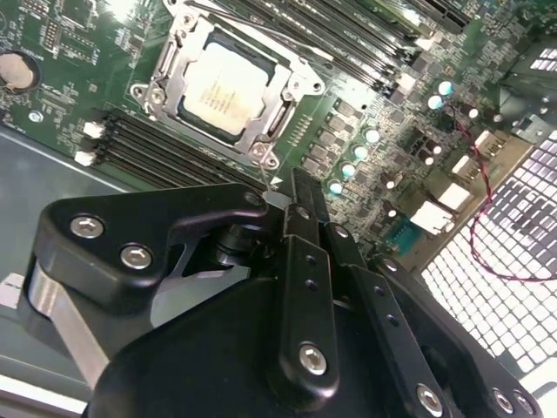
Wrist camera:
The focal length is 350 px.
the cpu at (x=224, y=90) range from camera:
8 in
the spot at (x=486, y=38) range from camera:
8 in
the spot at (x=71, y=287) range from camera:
3 in
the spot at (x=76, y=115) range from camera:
9 in
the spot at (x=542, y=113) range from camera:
8 in
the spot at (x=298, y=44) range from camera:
8 in
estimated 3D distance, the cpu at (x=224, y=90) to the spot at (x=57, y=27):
4 in
